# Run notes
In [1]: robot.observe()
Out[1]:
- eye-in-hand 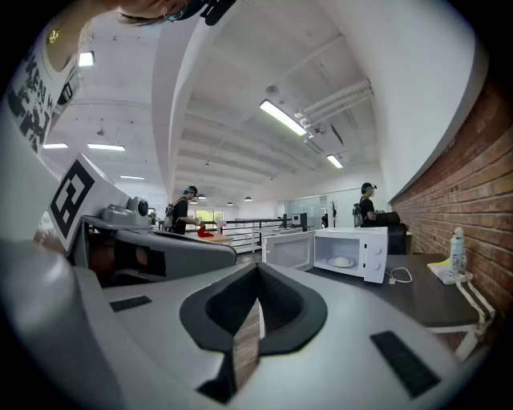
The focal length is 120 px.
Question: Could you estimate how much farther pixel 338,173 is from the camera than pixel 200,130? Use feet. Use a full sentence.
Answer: Pixel 338,173 is more remote from the camera than pixel 200,130 by 5.0 ft.

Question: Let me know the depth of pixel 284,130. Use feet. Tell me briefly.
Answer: Pixel 284,130 sits 9.8 ft from the camera.

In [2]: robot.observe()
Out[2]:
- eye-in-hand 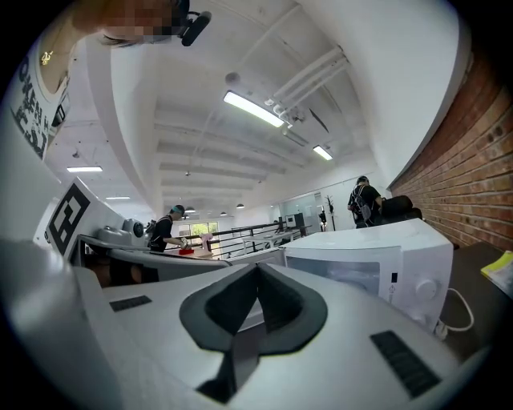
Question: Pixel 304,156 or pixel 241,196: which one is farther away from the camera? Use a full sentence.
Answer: Of pixel 304,156 and pixel 241,196, the one farther from the camera is pixel 241,196.

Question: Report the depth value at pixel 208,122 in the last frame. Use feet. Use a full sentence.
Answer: Along the camera's viewing axis, pixel 208,122 in the last frame is 6.3 ft out.

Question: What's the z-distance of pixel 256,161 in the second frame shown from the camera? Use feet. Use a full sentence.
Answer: Pixel 256,161 in the second frame shown has a depth from the camera of 14.9 ft.

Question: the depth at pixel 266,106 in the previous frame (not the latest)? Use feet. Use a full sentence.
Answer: Along the camera's viewing axis, pixel 266,106 in the previous frame (not the latest) is 5.4 ft out.

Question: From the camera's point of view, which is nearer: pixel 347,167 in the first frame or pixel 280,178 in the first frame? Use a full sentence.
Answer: Looking at pixel 347,167 in the first frame and pixel 280,178 in the first frame, what sits nearer the lens is pixel 347,167 in the first frame.

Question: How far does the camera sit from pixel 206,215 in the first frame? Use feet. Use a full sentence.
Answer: The camera depth at pixel 206,215 in the first frame is 17.3 ft.

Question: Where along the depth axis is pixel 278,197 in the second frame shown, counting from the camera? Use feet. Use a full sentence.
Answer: Pixel 278,197 in the second frame shown sits 17.2 ft from the camera.

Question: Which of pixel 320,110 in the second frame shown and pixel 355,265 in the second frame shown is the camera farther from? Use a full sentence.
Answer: Comparing pixel 320,110 in the second frame shown with pixel 355,265 in the second frame shown, the object at greater depth is pixel 320,110 in the second frame shown.

